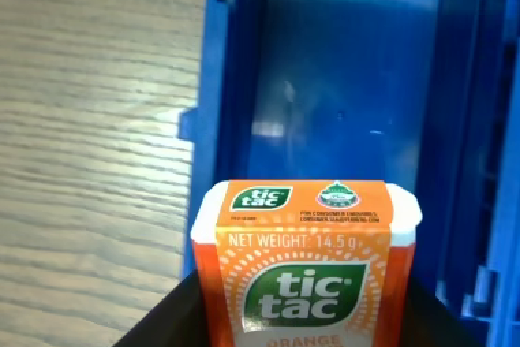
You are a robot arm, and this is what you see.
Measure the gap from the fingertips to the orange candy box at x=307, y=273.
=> Around 2.4 centimetres to the orange candy box at x=307, y=273.
